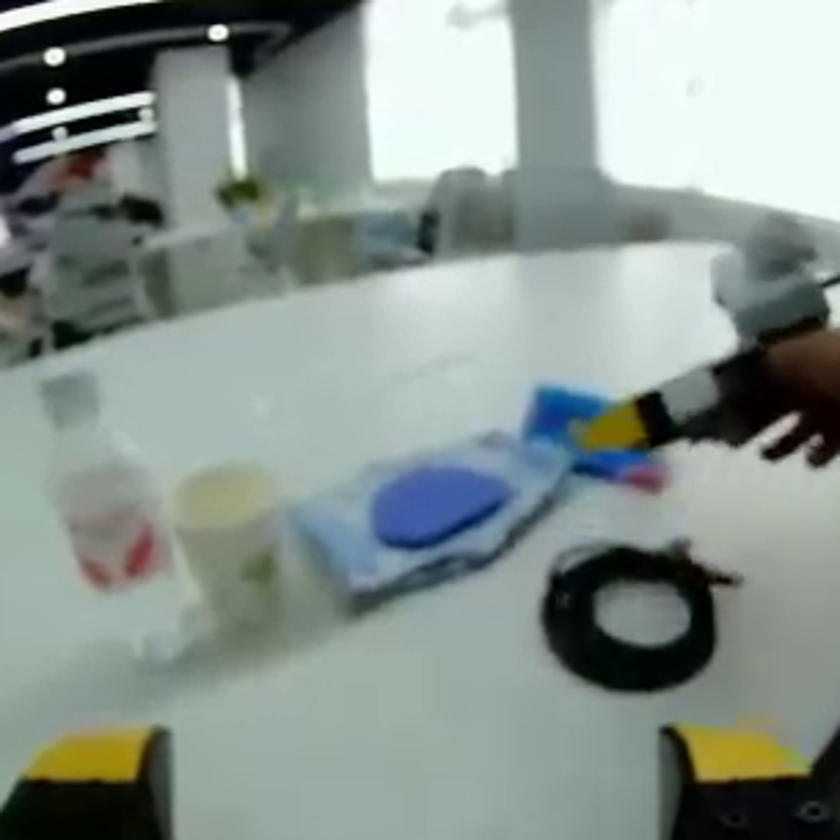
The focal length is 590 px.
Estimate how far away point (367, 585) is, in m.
0.350
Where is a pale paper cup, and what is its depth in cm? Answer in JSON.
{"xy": [227, 505], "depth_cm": 31.5}
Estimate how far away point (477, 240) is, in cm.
233.8
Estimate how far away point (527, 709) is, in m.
0.280
